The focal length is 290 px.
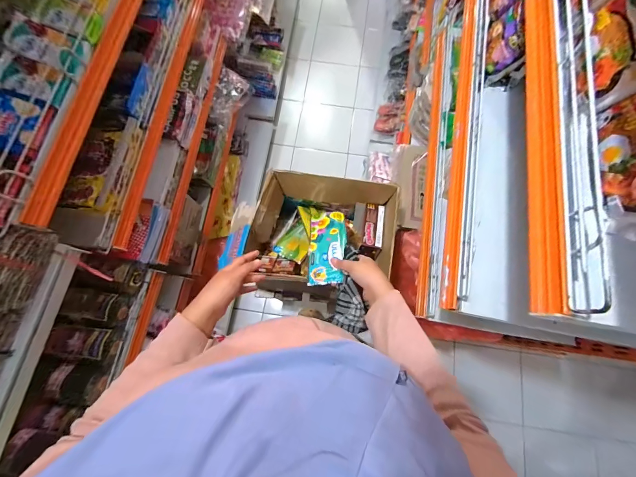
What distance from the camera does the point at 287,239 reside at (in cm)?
81.4

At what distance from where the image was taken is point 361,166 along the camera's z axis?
1.522 metres

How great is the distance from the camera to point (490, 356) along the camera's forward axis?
1.402 metres

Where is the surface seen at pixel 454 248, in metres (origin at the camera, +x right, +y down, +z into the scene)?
(0.243, 0.018, 0.514)

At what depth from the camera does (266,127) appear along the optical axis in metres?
1.506

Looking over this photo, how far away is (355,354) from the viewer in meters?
0.283

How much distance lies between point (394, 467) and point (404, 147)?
2.928ft

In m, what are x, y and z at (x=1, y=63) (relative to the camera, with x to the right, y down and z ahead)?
(-0.531, -0.294, 0.484)

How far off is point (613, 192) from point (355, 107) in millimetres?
1515

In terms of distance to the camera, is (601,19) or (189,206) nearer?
(601,19)

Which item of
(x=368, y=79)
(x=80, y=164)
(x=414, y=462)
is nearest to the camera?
(x=414, y=462)

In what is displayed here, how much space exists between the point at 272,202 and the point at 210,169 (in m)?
0.505

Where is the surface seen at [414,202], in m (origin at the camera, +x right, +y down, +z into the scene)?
(0.300, -0.112, 0.892)

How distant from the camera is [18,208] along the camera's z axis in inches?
18.20

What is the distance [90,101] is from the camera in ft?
1.770

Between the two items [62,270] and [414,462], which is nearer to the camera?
[414,462]

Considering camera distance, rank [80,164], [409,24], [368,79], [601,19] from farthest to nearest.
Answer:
[368,79] > [409,24] > [80,164] > [601,19]

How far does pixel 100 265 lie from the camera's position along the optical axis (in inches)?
29.36

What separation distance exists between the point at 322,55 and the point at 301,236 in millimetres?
1404

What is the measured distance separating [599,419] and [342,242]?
1.501 meters

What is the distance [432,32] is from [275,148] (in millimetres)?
859

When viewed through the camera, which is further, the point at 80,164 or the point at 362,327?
the point at 80,164

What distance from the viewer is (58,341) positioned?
0.698 metres
